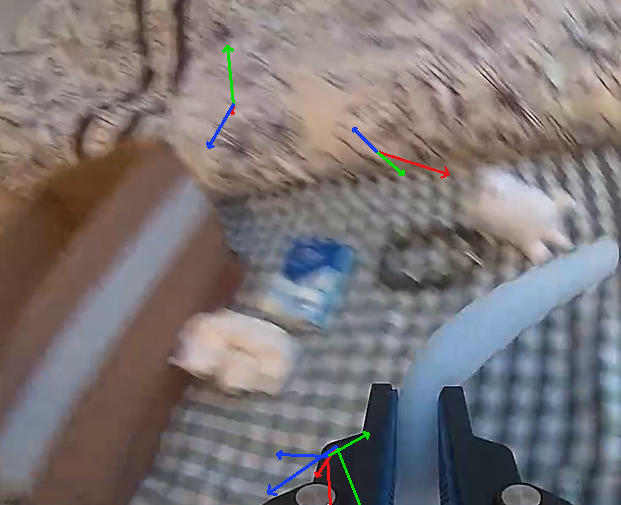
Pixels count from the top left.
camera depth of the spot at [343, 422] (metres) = 0.303
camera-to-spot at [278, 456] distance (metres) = 0.303
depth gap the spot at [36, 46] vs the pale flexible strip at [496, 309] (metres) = 0.745
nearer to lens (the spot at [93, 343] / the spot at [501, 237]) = spot at [93, 343]
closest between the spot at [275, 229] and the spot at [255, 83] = spot at [275, 229]
